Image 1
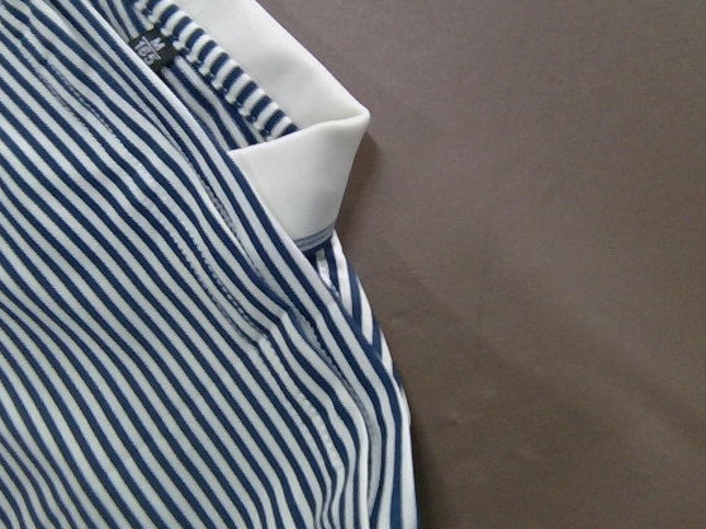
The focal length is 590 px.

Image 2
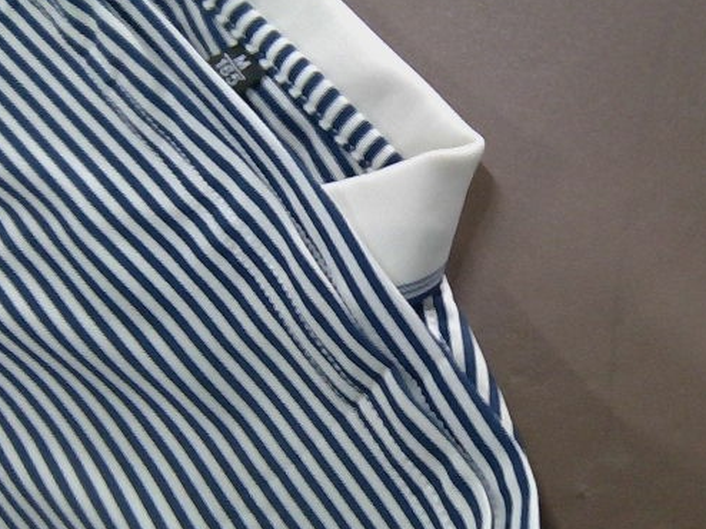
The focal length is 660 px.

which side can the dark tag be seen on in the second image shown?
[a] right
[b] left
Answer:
[b]
